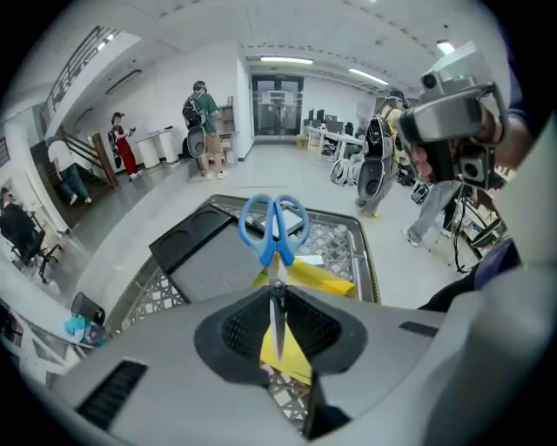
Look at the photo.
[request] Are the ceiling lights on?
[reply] Yes, they are lit.
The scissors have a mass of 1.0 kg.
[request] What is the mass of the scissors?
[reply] 1.0 kg.
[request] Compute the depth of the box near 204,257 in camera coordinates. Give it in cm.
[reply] 24.9 cm
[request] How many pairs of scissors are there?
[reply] One pair.
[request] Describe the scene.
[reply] A fisheye view shows a gripper in front of a pair of blue-handled scissors, with a patterned surface holding a dark flat object and something yellow below. Behind it is a bright, white-walled indoor space with a pale floor. Several people are standing around, some wearing bulky gear on their backs.
